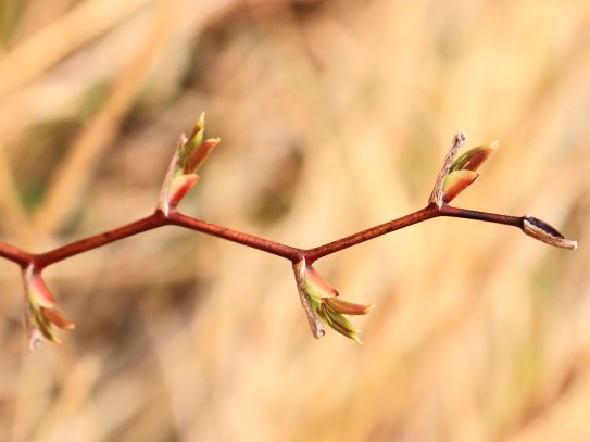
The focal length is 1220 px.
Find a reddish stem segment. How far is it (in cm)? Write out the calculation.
Location: (372, 234)
Edges: (304, 257), (438, 209)
Size in the image = sqrt((438 - 304)^2 + (257 - 209)^2) = 142 px
True size ≈ 2.5 cm
Distance = focal length * true size / size in the image = 1220 * 2.5 / 142 = 21.5 cm
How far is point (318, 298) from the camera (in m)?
0.23
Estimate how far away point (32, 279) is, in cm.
24.1
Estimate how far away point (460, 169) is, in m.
0.23
